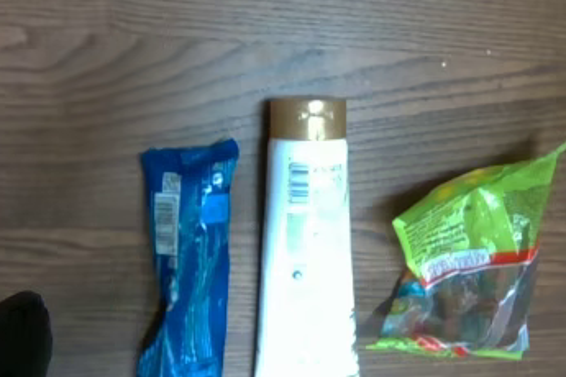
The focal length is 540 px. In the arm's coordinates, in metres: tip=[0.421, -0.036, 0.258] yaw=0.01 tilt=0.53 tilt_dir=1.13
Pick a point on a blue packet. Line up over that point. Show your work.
Blue packet: pixel (186, 172)
Where the gripper would land: (223, 198)
Error right in the picture ≈ -0.022 m
Error up in the picture ≈ 0.015 m
Picture right, in the arm's axes = (cos(yaw), sin(yaw)) = (cos(0.01), sin(0.01)) = (1.000, 0.010)
Picture up, in the arm's axes = (-sin(yaw), cos(yaw)) = (-0.010, 1.000)
Move = error right × picture right + error up × picture up = -0.022 × (1.000, 0.010) + 0.015 × (-0.010, 1.000) = (-0.022, 0.015) m
Goal = tip + move = (0.421, -0.036) + (-0.022, 0.015) = (0.399, -0.021) m
Distance to move = √((-0.022)² + 0.015²) = 0.027 m
Already lined up (within 0.02 m)? 0.027 ≥ 0.02, so no
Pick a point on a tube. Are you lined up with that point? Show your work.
Tube: pixel (307, 364)
Where the gripper would land: (223, 198)
Error right in the picture ≈ 0.057 m
Error up in the picture ≈ -0.112 m
Picture right, in the arm's axes = (cos(yaw), sin(yaw)) = (cos(0.01), sin(0.01)) = (1.000, 0.010)
Picture up, in the arm's axes = (-sin(yaw), cos(yaw)) = (-0.010, 1.000)
Move = error right × picture right + error up × picture up = 0.057 × (1.000, 0.010) + (-0.112) × (-0.010, 1.000) = (0.058, -0.111) m
Goal = tip + move = (0.421, -0.036) + (0.058, -0.111) = (0.479, -0.147) m
Distance to move = √(0.058² + (-0.111)²) = 0.125 m
Lined up (within 0.02 m)? 0.125 ≥ 0.02, so no
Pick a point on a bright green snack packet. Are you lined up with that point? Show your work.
Bright green snack packet: pixel (468, 231)
Where the gripper would land: (223, 198)
Error right in the picture ≈ 0.160 m
Error up in the picture ≈ -0.025 m
Picture right, in the arm's axes = (cos(yaw), sin(yaw)) = (cos(0.01), sin(0.01)) = (1.000, 0.010)
Picture up, in the arm's axes = (-sin(yaw), cos(yaw)) = (-0.010, 1.000)
Move = error right × picture right + error up × picture up = 0.160 × (1.000, 0.010) + (-0.025) × (-0.010, 1.000) = (0.160, -0.023) m
Goal = tip + move = (0.421, -0.036) + (0.160, -0.023) = (0.581, -0.059) m
Distance to move = √(0.160² + (-0.023)²) = 0.162 m
Lined up (within 0.02 m)? 0.162 ≥ 0.02, so no
